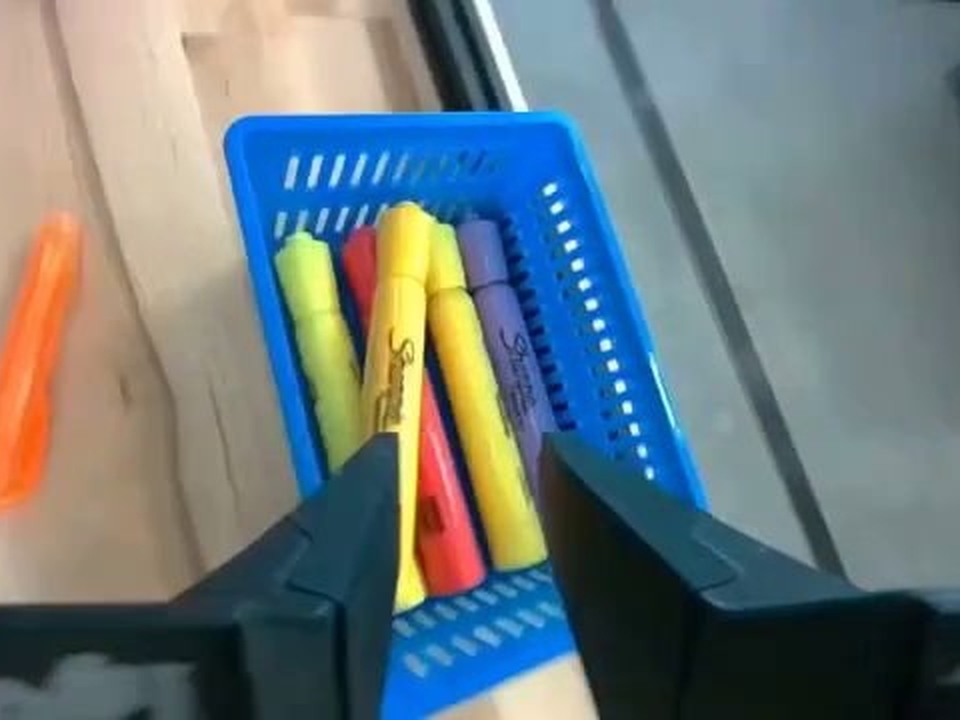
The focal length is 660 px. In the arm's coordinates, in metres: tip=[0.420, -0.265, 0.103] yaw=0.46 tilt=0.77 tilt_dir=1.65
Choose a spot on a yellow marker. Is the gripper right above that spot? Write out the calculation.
Yellow marker: pixel (401, 341)
Spot straight below the gripper: (337, 524)
Gap right in the image: about 0.008 m
Gap up in the image: about 0.050 m
Image right, in the arm's axes = (cos(yaw), sin(yaw)) = (cos(0.46), sin(0.46)) = (0.896, 0.444)
Image up, in the arm's axes = (-sin(yaw), cos(yaw)) = (-0.444, 0.896)
Move = gap right * image right + gap up * image up = 0.008 * (0.896, 0.444) + 0.050 * (-0.444, 0.896) = (-0.015, 0.048) m
New position = tip + move = (0.420, -0.265) + (-0.015, 0.048) = (0.405, -0.217) m
Length of the move = sqrt((-0.015)^2 + 0.048^2) = 0.050 m
Lined up (within 0.02 m)? 0.050 >= 0.02, so no
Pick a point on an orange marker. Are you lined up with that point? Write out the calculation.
Orange marker: pixel (27, 361)
Spot straight below the gripper: (337, 524)
Gap right in the image: about -0.092 m
Gap up in the image: about 0.039 m
Image right, in the arm's axes = (cos(yaw), sin(yaw)) = (cos(0.46), sin(0.46)) = (0.896, 0.444)
Image up, in the arm's axes = (-sin(yaw), cos(yaw)) = (-0.444, 0.896)
Move = gap right * image right + gap up * image up = -0.092 * (0.896, 0.444) + 0.039 * (-0.444, 0.896) = (-0.100, -0.006) m
New position = tip + move = (0.420, -0.265) + (-0.100, -0.006) = (0.320, -0.271) m
Length of the move = sqrt((-0.100)^2 + (-0.006)^2) = 0.100 m
Lined up (within 0.02 m)? 0.100 >= 0.02, so no
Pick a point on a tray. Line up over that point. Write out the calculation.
Tray: pixel (585, 263)
Spot straight below the gripper: (337, 524)
Gap right in the image: about 0.066 m
Gap up in the image: about 0.079 m
Image right, in the arm's axes = (cos(yaw), sin(yaw)) = (cos(0.46), sin(0.46)) = (0.896, 0.444)
Image up, in the arm's axes = (-sin(yaw), cos(yaw)) = (-0.444, 0.896)
Move = gap right * image right + gap up * image up = 0.066 * (0.896, 0.444) + 0.079 * (-0.444, 0.896) = (0.024, 0.100) m
New position = tip + move = (0.420, -0.265) + (0.024, 0.100) = (0.444, -0.165) m
Length of the move = sqrt(0.024^2 + 0.100^2) = 0.103 m
Lined up before the move (within 0.02 m)? 0.103 >= 0.02, so no
